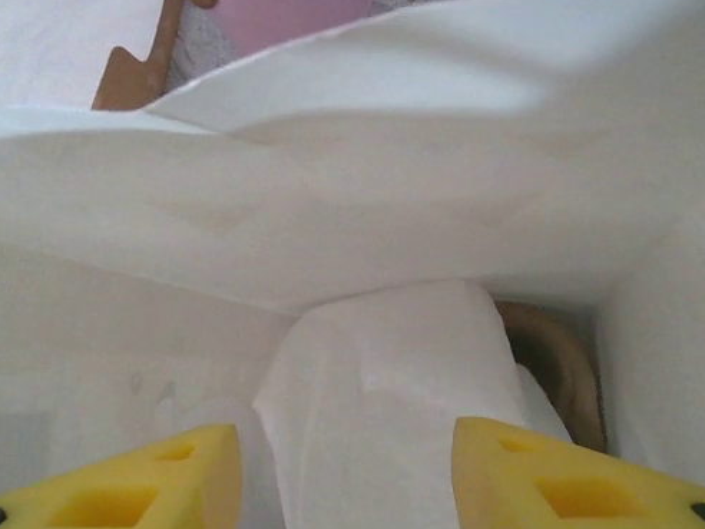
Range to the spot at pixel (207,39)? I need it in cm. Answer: 38.3 centimeters
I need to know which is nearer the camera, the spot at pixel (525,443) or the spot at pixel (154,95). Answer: the spot at pixel (525,443)
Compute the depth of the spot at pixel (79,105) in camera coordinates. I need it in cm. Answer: 38.6 centimeters
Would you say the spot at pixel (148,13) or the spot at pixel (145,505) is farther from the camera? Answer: the spot at pixel (148,13)
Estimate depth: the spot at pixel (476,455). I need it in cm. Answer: 8.1 centimeters
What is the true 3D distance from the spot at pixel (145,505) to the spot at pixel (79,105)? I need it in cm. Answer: 38.3 centimeters
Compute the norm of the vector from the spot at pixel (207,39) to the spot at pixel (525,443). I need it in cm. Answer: 37.5 centimeters
